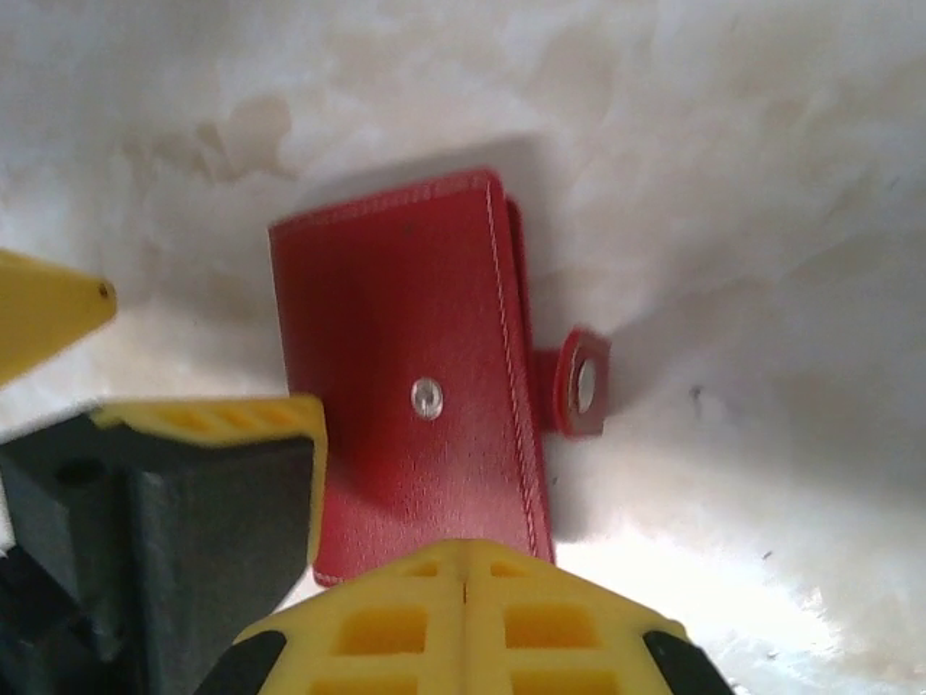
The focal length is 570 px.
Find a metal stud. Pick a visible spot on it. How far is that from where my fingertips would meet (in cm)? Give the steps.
Where the fingertips would meet: at (467, 568), depth ≈ 9.3 cm
Metal stud: at (427, 398), depth ≈ 14.1 cm
Ahead = object depth − fingertip depth = 14.1 − 9.3 = 4.8 cm
Right of the fingertips ≈ -0.9 cm
Down from the fingertips ≈ -2.4 cm
Straight-line distance = √(ahead² + right² + down²) = √(4.8² + (-0.9)² + (-2.4)²) = 5.4 cm
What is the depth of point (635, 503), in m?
0.144
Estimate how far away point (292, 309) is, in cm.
15.8
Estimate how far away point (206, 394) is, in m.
0.198
